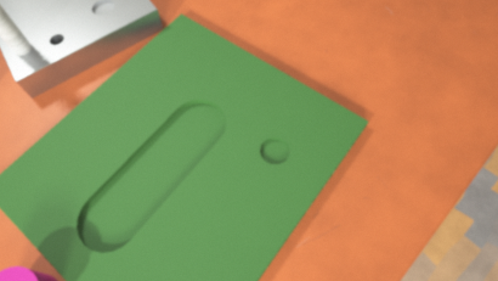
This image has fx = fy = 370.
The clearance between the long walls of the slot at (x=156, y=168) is 0.044 meters.
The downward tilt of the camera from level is 64 deg.
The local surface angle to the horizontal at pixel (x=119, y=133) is 0 deg.
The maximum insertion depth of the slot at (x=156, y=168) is 0.005 meters.
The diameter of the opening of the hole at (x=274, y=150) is 0.022 meters.
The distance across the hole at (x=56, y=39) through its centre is 0.013 meters.
